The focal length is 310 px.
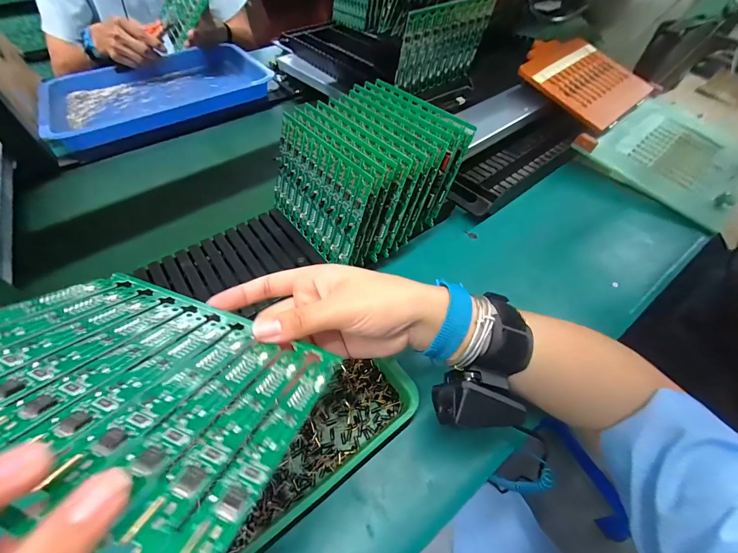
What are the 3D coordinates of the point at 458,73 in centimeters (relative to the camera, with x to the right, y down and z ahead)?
(14.7, -33.4, 51.5)

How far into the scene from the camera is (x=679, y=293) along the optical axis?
462 mm

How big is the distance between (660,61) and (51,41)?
4.633ft

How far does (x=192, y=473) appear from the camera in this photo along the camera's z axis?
10.9 centimetres

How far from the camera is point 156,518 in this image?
95mm

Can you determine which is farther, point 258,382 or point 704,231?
point 704,231

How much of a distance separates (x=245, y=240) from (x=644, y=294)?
1.545ft

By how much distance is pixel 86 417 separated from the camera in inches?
4.59

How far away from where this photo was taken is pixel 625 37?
0.597 metres

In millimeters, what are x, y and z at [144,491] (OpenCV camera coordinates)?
(-72, 69, 100)

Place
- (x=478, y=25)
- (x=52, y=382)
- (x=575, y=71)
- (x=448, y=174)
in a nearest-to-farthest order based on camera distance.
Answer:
(x=52, y=382)
(x=448, y=174)
(x=478, y=25)
(x=575, y=71)

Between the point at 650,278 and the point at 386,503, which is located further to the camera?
the point at 650,278

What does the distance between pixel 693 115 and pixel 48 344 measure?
881 millimetres

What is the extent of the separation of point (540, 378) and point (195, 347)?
27.2 cm

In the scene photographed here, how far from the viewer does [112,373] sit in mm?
138

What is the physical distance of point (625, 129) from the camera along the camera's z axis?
1.592 ft

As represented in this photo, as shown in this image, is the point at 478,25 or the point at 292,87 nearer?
the point at 478,25

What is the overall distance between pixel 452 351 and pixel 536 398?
0.395 feet

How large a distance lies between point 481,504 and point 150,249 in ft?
1.799

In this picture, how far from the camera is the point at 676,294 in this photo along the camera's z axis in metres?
0.459

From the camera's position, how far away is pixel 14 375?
0.126 meters

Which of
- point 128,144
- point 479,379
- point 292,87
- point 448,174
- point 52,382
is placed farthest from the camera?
point 292,87

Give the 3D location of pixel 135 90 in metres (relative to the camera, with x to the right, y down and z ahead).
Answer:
(-0.547, -0.436, 0.733)
